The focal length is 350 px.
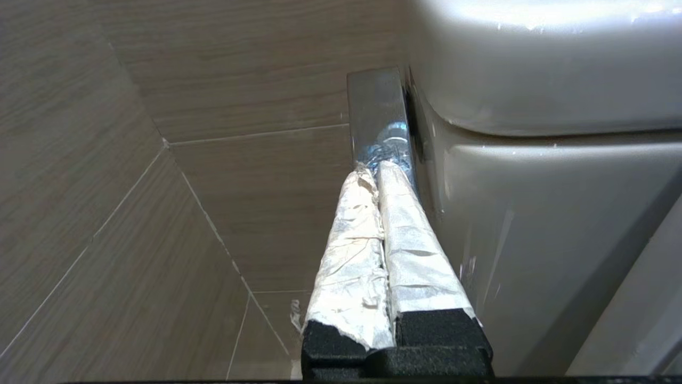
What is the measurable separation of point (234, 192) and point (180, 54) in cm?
20.8

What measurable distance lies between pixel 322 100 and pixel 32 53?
0.284 metres

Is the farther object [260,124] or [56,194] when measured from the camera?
[260,124]

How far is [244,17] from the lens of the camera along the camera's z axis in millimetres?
373

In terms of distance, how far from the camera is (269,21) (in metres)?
0.377

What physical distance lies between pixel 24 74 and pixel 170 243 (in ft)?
0.787

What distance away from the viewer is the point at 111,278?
0.338 m

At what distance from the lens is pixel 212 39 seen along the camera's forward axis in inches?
15.31

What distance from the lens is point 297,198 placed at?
533 millimetres

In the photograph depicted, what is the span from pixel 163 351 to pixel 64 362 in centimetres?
14.0

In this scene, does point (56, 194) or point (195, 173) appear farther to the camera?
point (195, 173)

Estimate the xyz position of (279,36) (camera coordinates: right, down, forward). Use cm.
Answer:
(-7.3, -18.4, 38.8)

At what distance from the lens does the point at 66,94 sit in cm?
30.6

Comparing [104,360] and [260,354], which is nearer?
[104,360]

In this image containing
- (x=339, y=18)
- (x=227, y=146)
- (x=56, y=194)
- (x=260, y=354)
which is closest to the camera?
(x=56, y=194)

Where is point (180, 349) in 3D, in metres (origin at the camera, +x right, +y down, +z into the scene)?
(-0.212, 0.198, 0.442)

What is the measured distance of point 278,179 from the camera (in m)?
0.514

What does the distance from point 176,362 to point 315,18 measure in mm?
447

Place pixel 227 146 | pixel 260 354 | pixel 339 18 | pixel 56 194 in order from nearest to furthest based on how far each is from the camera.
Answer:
1. pixel 56 194
2. pixel 339 18
3. pixel 227 146
4. pixel 260 354

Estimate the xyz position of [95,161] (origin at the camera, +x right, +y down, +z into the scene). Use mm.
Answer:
(-246, -36, 335)

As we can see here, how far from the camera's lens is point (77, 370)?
28.7 cm

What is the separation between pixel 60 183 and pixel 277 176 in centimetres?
26.6

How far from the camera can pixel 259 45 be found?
396mm
